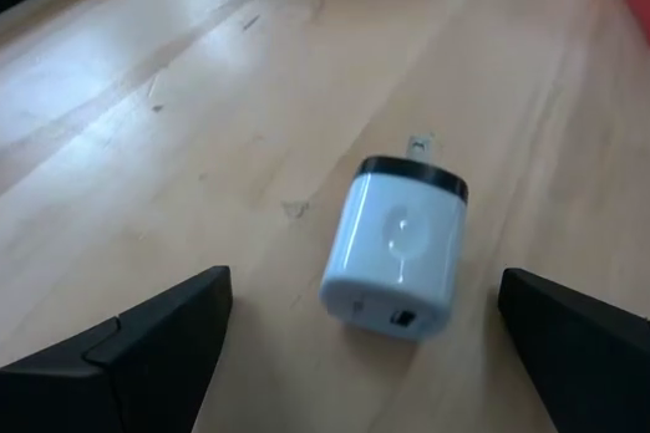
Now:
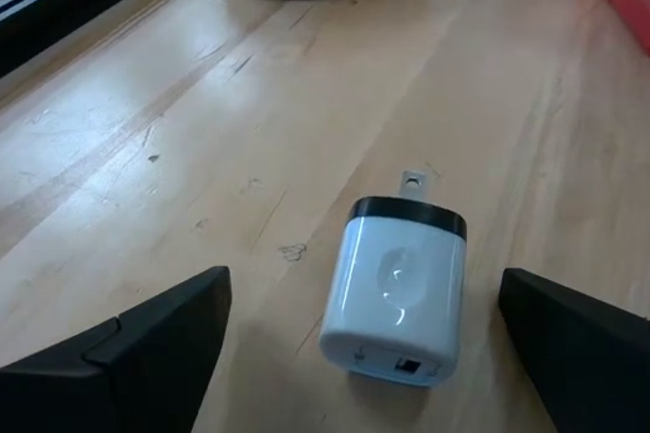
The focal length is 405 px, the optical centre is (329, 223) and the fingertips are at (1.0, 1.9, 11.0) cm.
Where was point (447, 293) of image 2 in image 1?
[446, 249]
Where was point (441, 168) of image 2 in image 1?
[444, 139]
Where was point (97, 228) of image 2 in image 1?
[99, 173]
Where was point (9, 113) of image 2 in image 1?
[8, 52]
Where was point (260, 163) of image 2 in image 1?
[265, 118]
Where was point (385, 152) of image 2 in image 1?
[389, 119]
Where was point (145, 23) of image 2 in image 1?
out of view
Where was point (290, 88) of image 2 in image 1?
[296, 50]
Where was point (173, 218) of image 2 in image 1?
[176, 168]
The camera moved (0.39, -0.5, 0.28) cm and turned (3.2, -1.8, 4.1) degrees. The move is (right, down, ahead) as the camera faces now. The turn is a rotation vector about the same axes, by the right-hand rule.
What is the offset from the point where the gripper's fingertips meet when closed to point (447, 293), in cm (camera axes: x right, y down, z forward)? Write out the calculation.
In image 1: (446, 249)
Lens distortion: small
Corrected for the turn = (446, 249) rotated by (-3.2, 1.8, -4.1) degrees = (463, 263)
Shift in y = 263 - 293 = -30 px
Pixels from centre = 263 - 223 = 40 px
Depth = (focal length × move down - pixels from centre × move ahead) / shift = (405 × (-0.5) - 40 × 0.28) / (-30) = (-202.5 - 11.2) / (-30) = -213.7 / (-30) = 7.1 cm
Right of the camera = (x - centre x) × depth / focal length = (447 - 329) × 7.1 / 405 = 2.1 cm
Down from the camera = (y - centre y) × depth / focal length = (293 - 223) × 7.1 / 405 = 1.2 cm
Offset = (right, down, depth) - fingertips = (2.1, 1.2, 7.1) - (1.0, 1.9, 11.0) = (1.1, -0.7, -3.9) cm
Would closing now pinch that exact spot? no
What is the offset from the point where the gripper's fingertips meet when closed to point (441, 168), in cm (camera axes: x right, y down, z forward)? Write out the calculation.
In image 1: (444, 139)
Lens distortion: small
Corrected for the turn = (444, 139) rotated by (-3.2, 1.8, -4.1) degrees = (451, 153)
Shift in y = 153 - 168 = -15 px
Pixels from centre = 153 - 223 = -70 px
Depth = (focal length × move down - pixels from centre × move ahead) / shift = (405 × (-0.5) - (-70) × 0.28) / (-15) = (-202.5 - (-19.6)) / (-15) = -182.9 / (-15) = 12.2 cm
Right of the camera = (x - centre x) × depth / focal length = (441 - 329) × 12.2 / 405 = 3.4 cm
Down from the camera = (y - centre y) × depth / focal length = (168 - 223) × 12.2 / 405 = -1.7 cm
Offset = (right, down, depth) - fingertips = (3.4, -1.7, 12.2) - (1.0, 1.9, 11.0) = (2.4, -3.6, 1.2) cm
Would closing now pinch that exact spot? no
